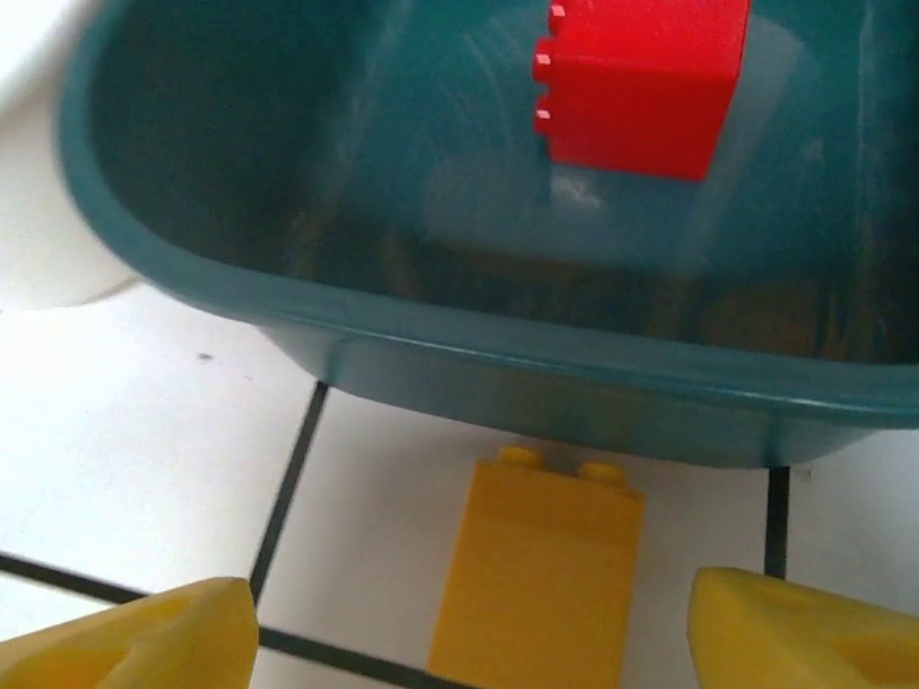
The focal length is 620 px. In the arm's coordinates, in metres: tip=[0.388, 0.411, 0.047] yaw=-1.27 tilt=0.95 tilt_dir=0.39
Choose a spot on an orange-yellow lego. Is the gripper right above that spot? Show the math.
Orange-yellow lego: at (538, 582)
Where the gripper would land: (480, 620)
Error right in the picture ~ 0.010 m
Error up in the picture ~ 0.006 m
Picture right, in the arm's axes = (cos(yaw), sin(yaw)) = (cos(-1.27), sin(-1.27)) = (0.296, -0.955)
Picture up, in the arm's axes = (-sin(yaw), cos(yaw)) = (0.955, 0.296)
Move = error right * picture right + error up * picture up = 0.010 * (0.296, -0.955) + 0.006 * (0.955, 0.296) = (0.009, -0.008) m
Goal = tip + move = (0.388, 0.411) + (0.009, -0.008) = (0.397, 0.403) m
Distance to move = sqrt(0.009**2 + (-0.008)**2) = 0.012 m
Lined up (within 0.02 m)? 0.012 < 0.02, so yes
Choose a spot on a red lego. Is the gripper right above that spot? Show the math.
Red lego: at (640, 81)
Where the gripper would land: (480, 620)
Error right in the picture ~ 0.040 m
Error up in the picture ~ 0.103 m
Picture right, in the arm's axes = (cos(yaw), sin(yaw)) = (cos(-1.27), sin(-1.27)) = (0.296, -0.955)
Picture up, in the arm's axes = (-sin(yaw), cos(yaw)) = (0.955, 0.296)
Move = error right * picture right + error up * picture up = 0.040 * (0.296, -0.955) + 0.103 * (0.955, 0.296) = (0.110, -0.008) m
Goal = tip + move = (0.388, 0.411) + (0.110, -0.008) = (0.498, 0.403) m
Distance to move = sqrt(0.110**2 + (-0.008)**2) = 0.110 m
Lined up (within 0.02 m)? 0.110 >= 0.02, so no
